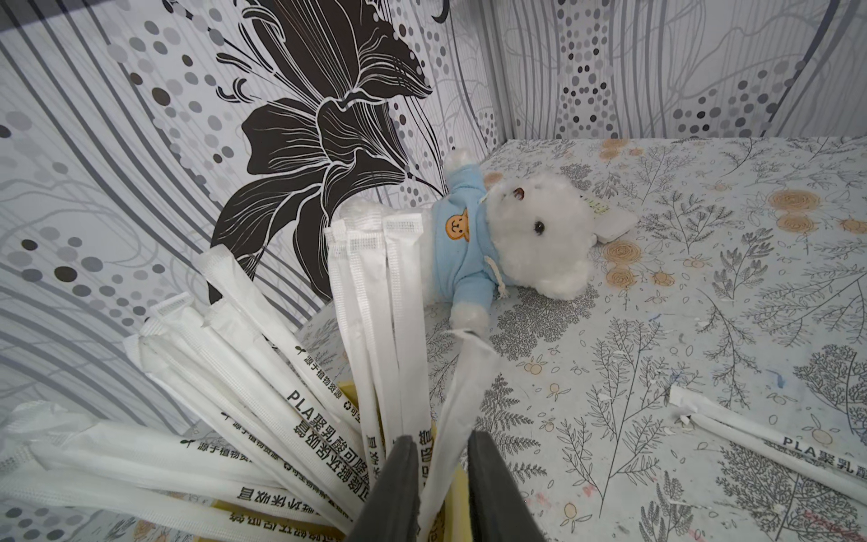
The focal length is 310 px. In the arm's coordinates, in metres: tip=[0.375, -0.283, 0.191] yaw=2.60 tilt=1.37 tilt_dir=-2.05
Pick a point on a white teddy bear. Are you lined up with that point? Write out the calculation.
White teddy bear: pixel (539, 244)
Spot straight below the gripper: below the image
Offset right in the image ≈ 0.075 m
Offset up in the image ≈ 0.217 m
Image right, in the arm's axes = (cos(yaw), sin(yaw)) = (cos(2.60), sin(2.60)) = (-0.857, 0.516)
Image up, in the arm's axes = (-sin(yaw), cos(yaw)) = (-0.516, -0.857)
Move = offset right * image right + offset up * image up = 0.075 * (-0.857, 0.516) + 0.217 * (-0.516, -0.857) = (-0.176, -0.147) m
Goal = tip + move = (0.375, -0.283) + (-0.176, -0.147) = (0.199, -0.430) m
Length of the move = sqrt((-0.176)^2 + (-0.147)^2) = 0.229 m
Lined up (within 0.02 m)? 0.229 >= 0.02, so no
